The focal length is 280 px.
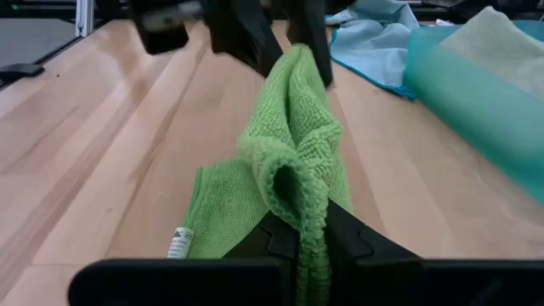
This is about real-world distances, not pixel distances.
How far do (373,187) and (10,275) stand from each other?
254 mm

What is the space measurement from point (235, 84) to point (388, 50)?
0.231 meters

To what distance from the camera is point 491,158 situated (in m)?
0.245

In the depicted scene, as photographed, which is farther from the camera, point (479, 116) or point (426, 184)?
point (479, 116)

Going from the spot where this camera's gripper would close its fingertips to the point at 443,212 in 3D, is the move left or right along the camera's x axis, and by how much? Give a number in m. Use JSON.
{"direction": "right", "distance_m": 0.118}

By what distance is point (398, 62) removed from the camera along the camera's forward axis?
0.369 meters

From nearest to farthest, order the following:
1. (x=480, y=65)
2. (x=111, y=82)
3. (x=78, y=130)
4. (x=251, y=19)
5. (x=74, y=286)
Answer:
(x=74, y=286) → (x=251, y=19) → (x=480, y=65) → (x=78, y=130) → (x=111, y=82)

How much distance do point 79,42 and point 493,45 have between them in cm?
59.4

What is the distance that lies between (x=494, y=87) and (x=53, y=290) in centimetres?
35.3

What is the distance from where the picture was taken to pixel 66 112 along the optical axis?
304mm

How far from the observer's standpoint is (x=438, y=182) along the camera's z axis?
229 millimetres

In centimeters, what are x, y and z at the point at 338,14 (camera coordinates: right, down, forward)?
(12.1, -25.8, 50.7)

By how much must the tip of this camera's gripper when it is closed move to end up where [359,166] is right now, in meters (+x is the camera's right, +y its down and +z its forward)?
(0.066, -0.008, 0.134)

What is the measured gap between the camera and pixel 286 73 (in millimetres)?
129

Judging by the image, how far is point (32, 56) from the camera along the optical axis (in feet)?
1.377

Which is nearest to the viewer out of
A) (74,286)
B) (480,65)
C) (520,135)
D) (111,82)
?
(74,286)

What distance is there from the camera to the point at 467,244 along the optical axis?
18.5cm

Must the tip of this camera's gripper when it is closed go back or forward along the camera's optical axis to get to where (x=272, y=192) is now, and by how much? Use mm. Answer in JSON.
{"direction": "back", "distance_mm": 25}

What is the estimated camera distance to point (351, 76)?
14.72 inches

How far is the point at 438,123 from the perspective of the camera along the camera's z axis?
0.293m

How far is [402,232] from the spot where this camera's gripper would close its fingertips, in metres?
0.122

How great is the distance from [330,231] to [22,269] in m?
0.204

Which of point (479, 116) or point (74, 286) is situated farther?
point (479, 116)

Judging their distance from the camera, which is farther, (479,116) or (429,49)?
(429,49)

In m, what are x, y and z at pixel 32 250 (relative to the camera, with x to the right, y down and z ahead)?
(-0.159, 0.064, 0.180)

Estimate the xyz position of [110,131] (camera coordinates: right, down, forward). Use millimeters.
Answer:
(-166, -23, 279)

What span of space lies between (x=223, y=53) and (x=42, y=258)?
186 mm
